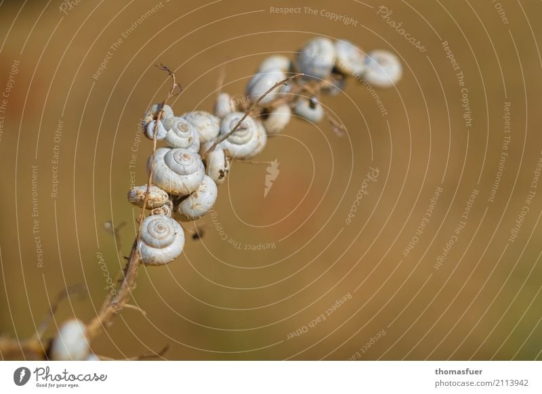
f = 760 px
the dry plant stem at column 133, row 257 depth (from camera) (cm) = 19
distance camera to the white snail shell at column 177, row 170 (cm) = 19
